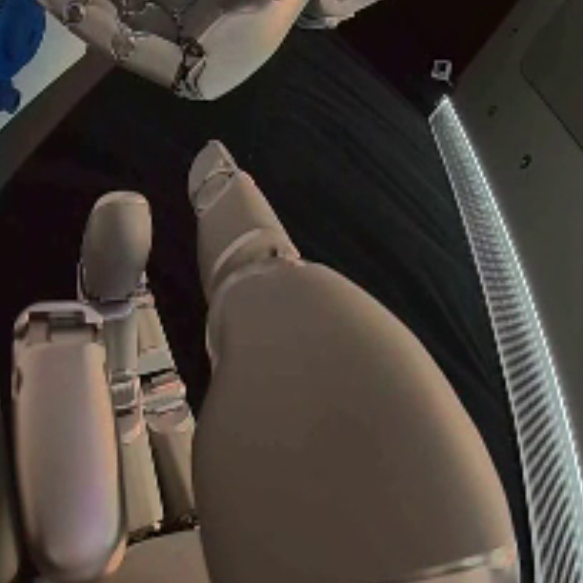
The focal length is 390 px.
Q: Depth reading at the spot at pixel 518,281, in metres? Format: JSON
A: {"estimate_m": 1.94}
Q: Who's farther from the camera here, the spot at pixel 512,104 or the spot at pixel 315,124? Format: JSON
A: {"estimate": "spot at pixel 512,104"}
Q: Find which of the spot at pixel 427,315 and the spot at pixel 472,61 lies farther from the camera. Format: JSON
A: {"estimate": "spot at pixel 472,61"}
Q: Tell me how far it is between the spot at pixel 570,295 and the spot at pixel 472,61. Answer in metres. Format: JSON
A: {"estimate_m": 1.86}
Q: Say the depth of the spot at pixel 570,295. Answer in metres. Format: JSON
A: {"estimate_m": 1.65}
